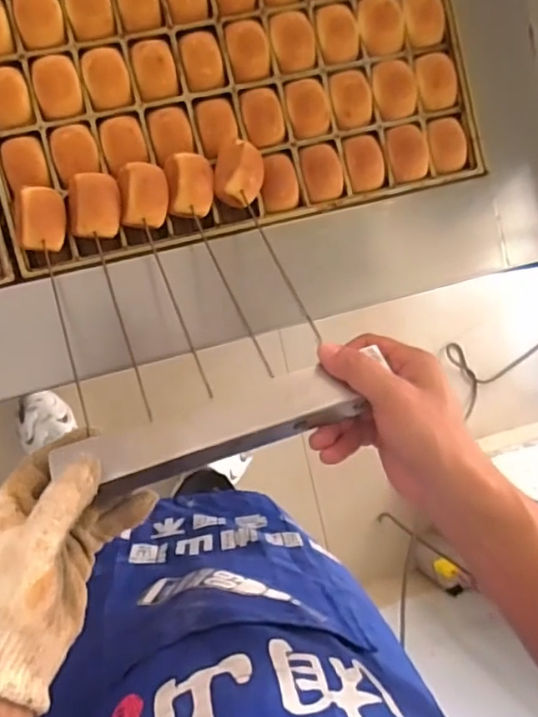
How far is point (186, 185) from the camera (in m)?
0.554
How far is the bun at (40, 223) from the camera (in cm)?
55.2
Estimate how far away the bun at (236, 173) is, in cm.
57.9
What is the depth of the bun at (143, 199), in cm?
56.3
